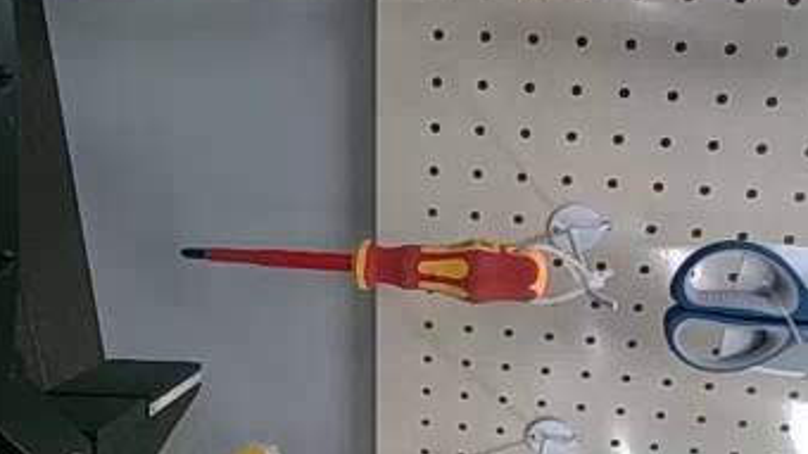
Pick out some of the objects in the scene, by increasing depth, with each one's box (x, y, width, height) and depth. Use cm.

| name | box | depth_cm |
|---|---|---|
| red yellow screwdriver | [181, 240, 368, 64] | 25.5 |
| yellow object | [418, 259, 50, 21] | 25.7 |
| white pegboard hook | [523, 204, 95, 107] | 34.0 |

